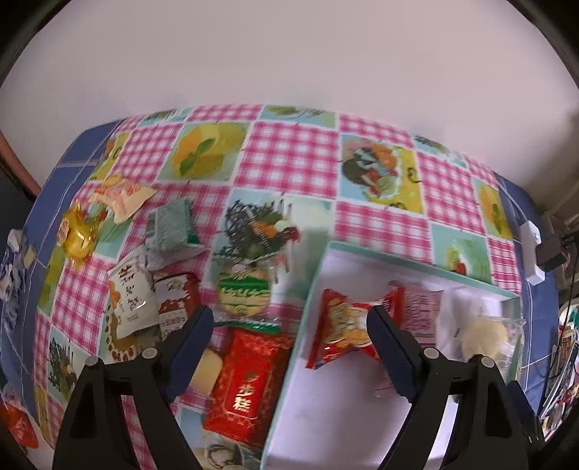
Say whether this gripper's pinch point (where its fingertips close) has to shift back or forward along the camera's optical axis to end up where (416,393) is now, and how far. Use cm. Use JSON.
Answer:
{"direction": "back", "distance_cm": 7.9}

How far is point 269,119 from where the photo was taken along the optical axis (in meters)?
0.295

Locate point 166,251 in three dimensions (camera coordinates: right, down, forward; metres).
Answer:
(-0.120, 0.003, 0.196)

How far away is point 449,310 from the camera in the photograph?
0.636ft

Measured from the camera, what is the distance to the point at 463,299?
19.8cm

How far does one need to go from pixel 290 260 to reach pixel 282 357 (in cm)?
9.3

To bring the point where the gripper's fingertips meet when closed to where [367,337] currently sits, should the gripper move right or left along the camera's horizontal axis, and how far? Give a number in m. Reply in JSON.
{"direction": "right", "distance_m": 0.056}

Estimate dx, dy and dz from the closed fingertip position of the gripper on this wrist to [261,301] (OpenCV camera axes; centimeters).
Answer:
(-2.2, 1.0, 5.1)

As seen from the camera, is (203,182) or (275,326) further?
(203,182)

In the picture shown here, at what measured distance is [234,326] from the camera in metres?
0.191

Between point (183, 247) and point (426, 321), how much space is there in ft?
0.761

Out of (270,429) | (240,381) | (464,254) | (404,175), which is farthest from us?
(404,175)

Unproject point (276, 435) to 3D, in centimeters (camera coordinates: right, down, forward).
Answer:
(-1.1, 16.9, 14.8)

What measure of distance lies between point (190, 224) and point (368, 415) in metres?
0.259

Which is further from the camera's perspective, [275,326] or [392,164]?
[392,164]

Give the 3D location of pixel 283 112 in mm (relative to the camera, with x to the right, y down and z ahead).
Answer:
(-8, -214, 302)

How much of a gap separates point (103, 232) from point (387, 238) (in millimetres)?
367

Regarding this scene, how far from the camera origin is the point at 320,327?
7.22 inches

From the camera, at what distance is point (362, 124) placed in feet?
0.972

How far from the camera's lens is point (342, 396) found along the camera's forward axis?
16.4cm

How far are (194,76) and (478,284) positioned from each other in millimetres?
509

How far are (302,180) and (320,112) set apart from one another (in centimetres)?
14.8

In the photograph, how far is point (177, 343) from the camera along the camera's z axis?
0.232 ft

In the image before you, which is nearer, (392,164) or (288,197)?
(288,197)

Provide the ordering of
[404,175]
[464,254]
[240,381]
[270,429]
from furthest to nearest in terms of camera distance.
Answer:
[404,175] → [464,254] → [240,381] → [270,429]

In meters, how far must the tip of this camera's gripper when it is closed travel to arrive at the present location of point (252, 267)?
0.071

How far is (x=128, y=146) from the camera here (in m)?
0.293
